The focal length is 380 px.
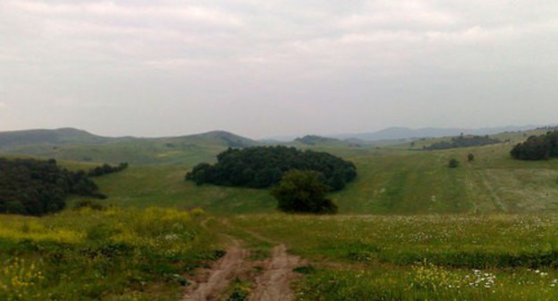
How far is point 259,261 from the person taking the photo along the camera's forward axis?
18547mm

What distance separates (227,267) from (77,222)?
12458 millimetres

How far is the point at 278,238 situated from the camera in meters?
26.2

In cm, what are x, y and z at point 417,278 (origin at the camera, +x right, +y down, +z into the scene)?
(425, 392, 1177)

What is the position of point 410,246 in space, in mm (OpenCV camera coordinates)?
(6439, 4725, 18828)

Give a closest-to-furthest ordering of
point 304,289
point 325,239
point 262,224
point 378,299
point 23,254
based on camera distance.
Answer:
point 378,299
point 304,289
point 23,254
point 325,239
point 262,224

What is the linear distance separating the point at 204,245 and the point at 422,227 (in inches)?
578

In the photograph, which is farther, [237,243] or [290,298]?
[237,243]

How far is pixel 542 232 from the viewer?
781 inches

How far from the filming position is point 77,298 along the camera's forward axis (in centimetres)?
1109

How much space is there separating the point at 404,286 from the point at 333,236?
13353mm

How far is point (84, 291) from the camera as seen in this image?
11.8 meters

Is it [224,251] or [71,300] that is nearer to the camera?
[71,300]

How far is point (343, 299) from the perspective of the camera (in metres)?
11.1

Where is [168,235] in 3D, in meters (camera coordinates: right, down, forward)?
(-6.32, 4.84, 21.92)

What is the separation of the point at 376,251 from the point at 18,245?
15.8 metres

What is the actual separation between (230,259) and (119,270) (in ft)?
18.9

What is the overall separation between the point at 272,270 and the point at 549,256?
1089cm

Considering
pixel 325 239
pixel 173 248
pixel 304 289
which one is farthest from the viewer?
pixel 325 239

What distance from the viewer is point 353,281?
1245 cm

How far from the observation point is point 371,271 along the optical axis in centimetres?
1437

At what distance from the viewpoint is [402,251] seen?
17516 millimetres

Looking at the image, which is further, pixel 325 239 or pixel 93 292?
pixel 325 239
